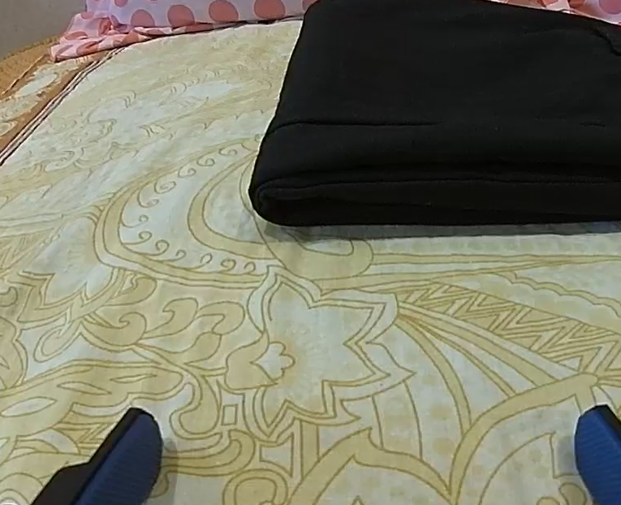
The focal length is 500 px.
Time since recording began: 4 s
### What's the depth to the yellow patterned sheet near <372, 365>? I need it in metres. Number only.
0.129

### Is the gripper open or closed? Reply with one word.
Open

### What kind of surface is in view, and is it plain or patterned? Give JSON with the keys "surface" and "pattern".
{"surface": "bed-like surface covered with a sheet", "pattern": "patterned"}

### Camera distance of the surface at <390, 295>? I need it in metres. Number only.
0.148

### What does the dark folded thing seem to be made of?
It seems to be made of soft black fabric.

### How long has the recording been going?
4 seconds

